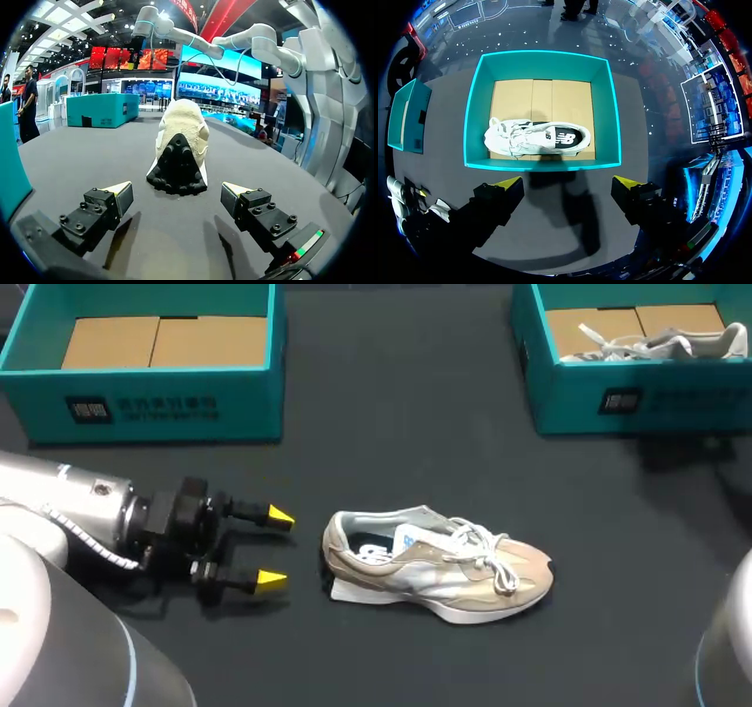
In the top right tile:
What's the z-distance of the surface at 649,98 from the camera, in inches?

20.5 inches from the camera.

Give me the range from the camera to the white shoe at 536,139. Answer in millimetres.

It's 280 millimetres away.

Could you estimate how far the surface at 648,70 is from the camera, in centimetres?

56.1 centimetres, roughly.

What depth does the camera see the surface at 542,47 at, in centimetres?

Depth: 42.5 centimetres.

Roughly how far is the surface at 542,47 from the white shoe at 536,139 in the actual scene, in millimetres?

About 413 millimetres, straight-line.

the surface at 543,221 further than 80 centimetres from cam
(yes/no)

No

